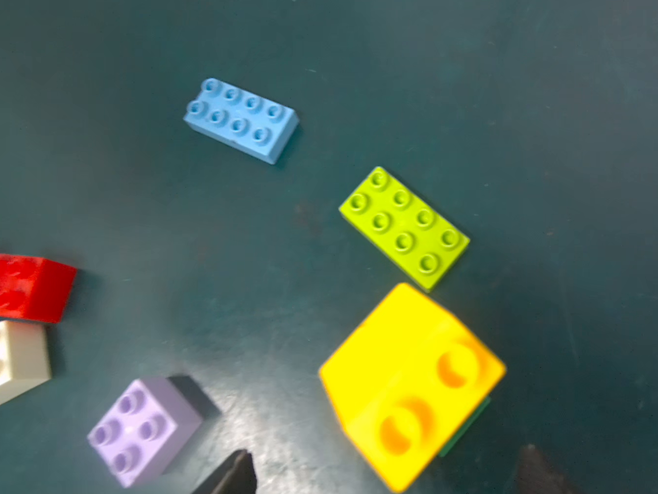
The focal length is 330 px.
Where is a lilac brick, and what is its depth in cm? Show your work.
Pixel: (143, 432)
Endpoints: (113, 406), (174, 457)
Span in the image = √((174 - 113)² + (457 - 406)²) = 80 px
Real span ≈ 3.6 cm
Distance from the camera = focal length · real span / span in the image = 330 · 3.6 / 80 = 14.8 cm
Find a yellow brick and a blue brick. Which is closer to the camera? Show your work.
Yellow brick: at (407, 377), depth ≈ 7.7 cm
Blue brick: at (248, 121), depth ≈ 20.2 cm
Comparison: 7.7 < 20.2
Closer to the camera: yellow brick
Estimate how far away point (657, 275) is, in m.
0.16
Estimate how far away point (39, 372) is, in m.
0.18
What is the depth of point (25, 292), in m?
0.18
